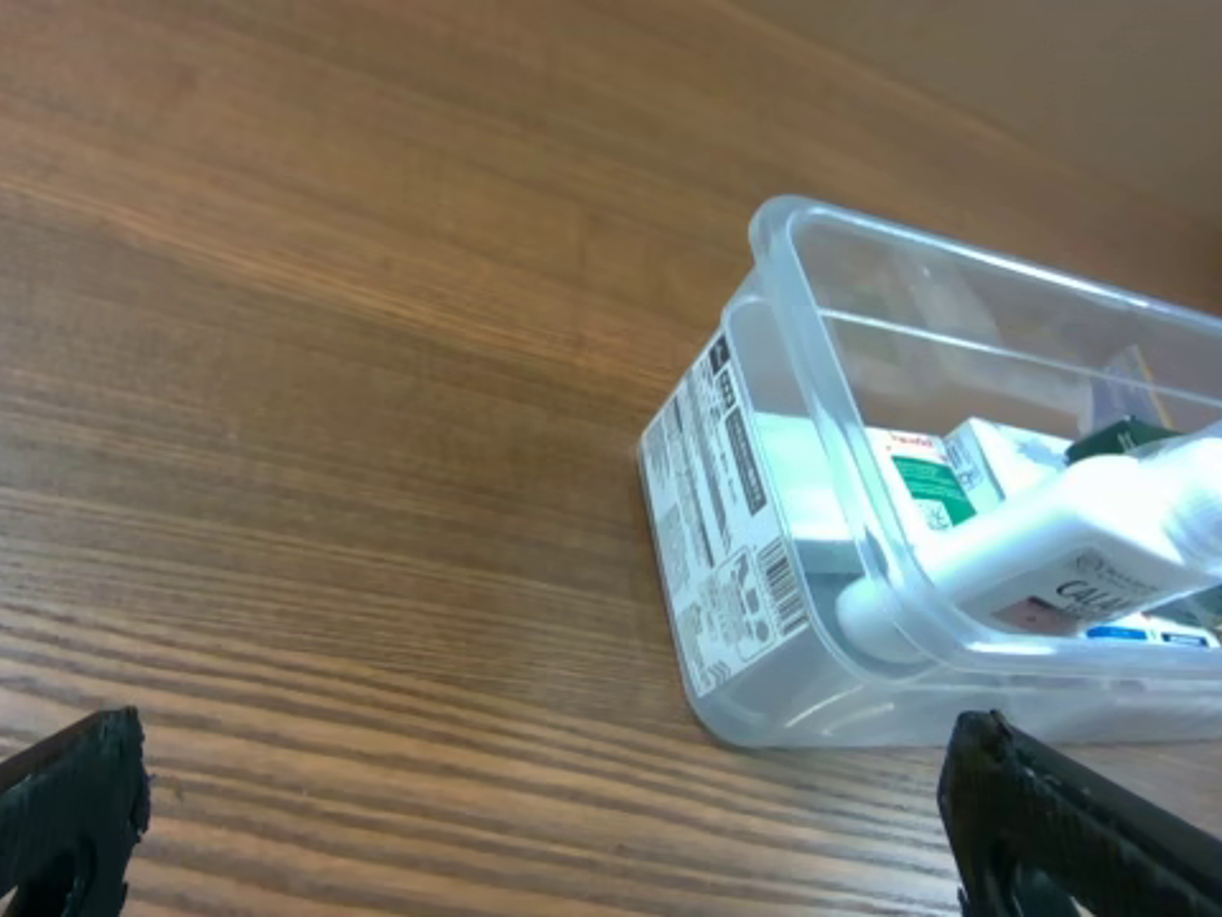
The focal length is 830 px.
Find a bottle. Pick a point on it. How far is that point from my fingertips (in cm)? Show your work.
Where the fingertips would meet: pixel (541, 753), depth ≈ 9.5 cm
Bottle: pixel (1134, 533), depth ≈ 19.1 cm
Ahead = object depth - fingertip depth = 19.1 - 9.5 = 9.6 cm
Right of the fingertips ≈ 13.7 cm
Down from the fingertips ≈ -1.7 cm
Straight-line distance = sqrt(ahead^2 + right^2 + down^2) = sqrt(9.6^2 + 13.7^2 + (-1.7)^2) = 16.8 cm
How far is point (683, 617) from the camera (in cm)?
23.9
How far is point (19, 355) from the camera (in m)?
0.22
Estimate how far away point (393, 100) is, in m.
0.35
